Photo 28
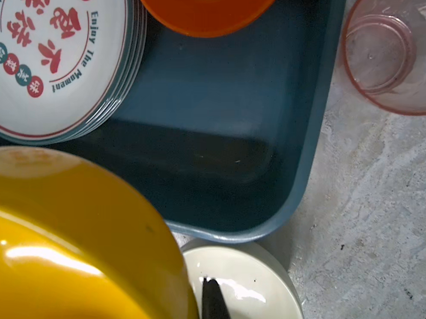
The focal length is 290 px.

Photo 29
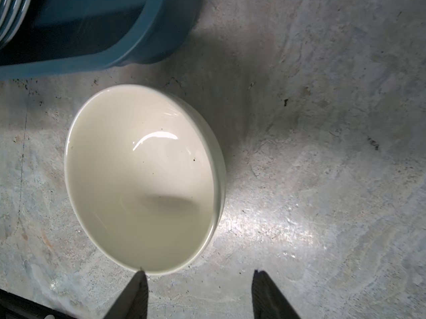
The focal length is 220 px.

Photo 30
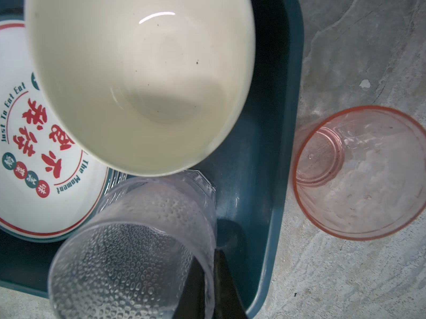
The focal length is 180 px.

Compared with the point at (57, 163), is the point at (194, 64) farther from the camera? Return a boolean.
false
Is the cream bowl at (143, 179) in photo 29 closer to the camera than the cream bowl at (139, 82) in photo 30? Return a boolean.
false
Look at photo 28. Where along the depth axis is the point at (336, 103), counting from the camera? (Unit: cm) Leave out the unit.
23.6
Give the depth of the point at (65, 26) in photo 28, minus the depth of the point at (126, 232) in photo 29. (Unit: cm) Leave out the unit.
5.8
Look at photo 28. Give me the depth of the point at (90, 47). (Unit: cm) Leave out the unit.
22.9
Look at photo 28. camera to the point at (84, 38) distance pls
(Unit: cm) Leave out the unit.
22.9
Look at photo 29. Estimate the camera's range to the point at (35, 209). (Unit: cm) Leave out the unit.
27.0
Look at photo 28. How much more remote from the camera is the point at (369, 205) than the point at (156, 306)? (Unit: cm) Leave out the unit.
18.4
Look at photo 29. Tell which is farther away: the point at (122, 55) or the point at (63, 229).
point at (63, 229)
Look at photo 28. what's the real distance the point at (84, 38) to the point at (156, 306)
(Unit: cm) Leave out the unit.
22.8
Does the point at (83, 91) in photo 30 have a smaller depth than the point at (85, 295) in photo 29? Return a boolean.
true
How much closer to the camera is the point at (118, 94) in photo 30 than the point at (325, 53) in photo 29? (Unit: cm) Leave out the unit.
2.4
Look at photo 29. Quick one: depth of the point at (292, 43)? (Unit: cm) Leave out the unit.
15.3
